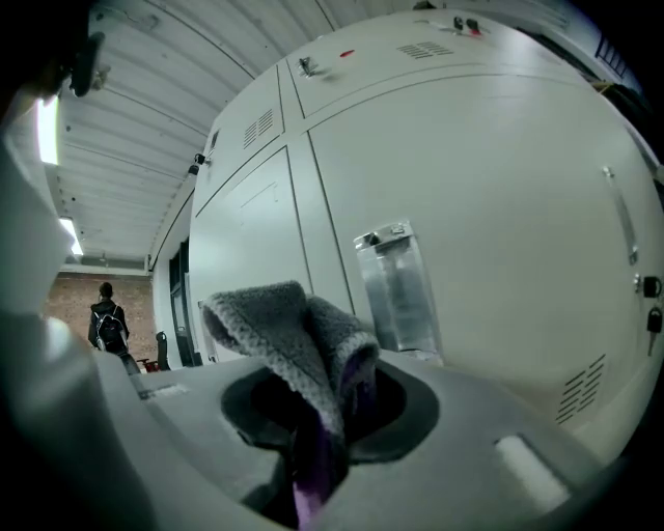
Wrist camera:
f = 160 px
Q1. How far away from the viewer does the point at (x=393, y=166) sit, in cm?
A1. It's 10.0 cm away.

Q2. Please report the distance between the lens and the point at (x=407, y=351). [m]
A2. About 0.090 m from the camera.

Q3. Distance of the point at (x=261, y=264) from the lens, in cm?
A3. Maybe 15.3 cm.

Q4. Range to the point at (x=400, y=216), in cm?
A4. The camera is 9.7 cm from the point at (x=400, y=216).

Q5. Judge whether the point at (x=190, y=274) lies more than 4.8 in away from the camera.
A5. Yes

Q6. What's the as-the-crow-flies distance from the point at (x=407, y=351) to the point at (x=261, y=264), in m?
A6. Roughly 0.148 m in a straight line.

